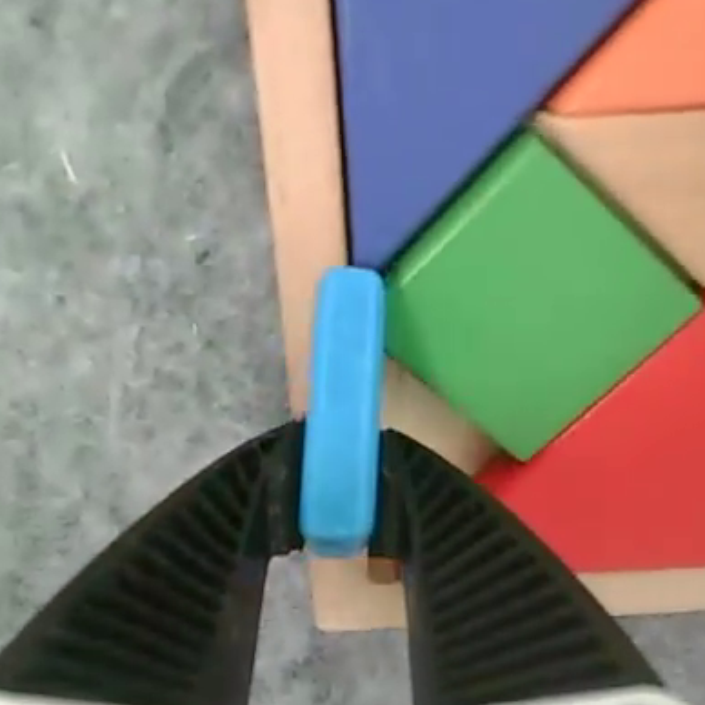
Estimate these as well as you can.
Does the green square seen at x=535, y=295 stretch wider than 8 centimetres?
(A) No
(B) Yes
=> A
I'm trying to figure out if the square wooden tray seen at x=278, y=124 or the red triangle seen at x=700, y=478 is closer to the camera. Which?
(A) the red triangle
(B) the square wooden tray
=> B
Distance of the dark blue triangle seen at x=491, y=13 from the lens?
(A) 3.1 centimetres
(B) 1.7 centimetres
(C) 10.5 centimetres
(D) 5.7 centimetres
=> C
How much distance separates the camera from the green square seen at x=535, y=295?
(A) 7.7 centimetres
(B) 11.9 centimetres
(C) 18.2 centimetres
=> B
